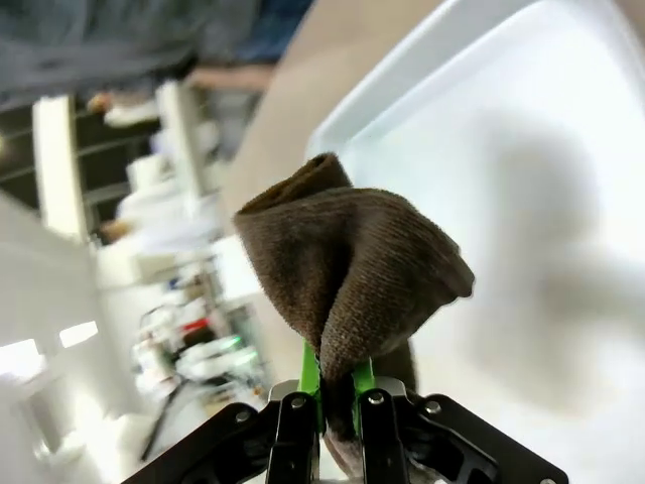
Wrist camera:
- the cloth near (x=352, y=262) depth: 0.12 m
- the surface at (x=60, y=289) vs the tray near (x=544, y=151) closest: the tray near (x=544, y=151)
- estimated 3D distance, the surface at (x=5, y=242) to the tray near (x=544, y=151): 3.66 m
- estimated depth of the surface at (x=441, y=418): 0.09 m
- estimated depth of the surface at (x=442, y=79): 0.20 m
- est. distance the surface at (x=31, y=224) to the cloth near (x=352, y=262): 4.36 m
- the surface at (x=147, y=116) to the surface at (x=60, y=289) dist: 2.71 m
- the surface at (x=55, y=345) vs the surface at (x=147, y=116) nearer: the surface at (x=55, y=345)
